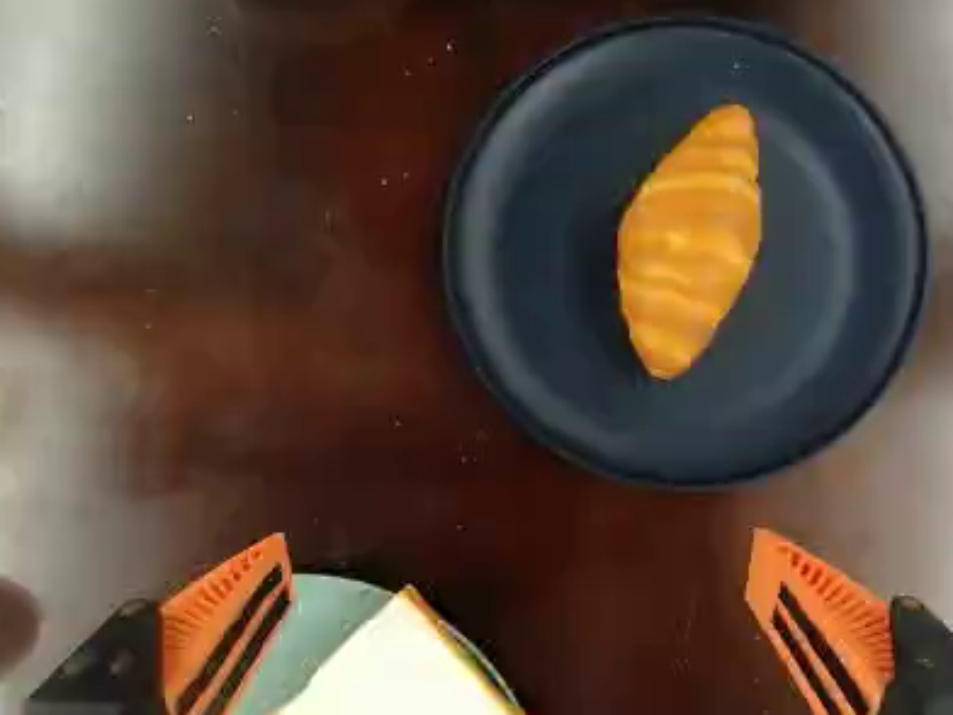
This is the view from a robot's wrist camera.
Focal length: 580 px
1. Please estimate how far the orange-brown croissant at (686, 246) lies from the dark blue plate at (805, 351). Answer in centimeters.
Approx. 9.5 cm.
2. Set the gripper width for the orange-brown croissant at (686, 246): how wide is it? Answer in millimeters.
Approx. 67 mm.
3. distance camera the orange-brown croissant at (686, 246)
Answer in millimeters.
Approx. 278 mm.
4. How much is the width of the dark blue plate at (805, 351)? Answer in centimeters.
Approx. 25.6 cm.
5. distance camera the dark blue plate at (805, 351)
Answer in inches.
Approx. 12.4 in.
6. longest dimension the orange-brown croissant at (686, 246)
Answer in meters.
Approx. 0.131 m.
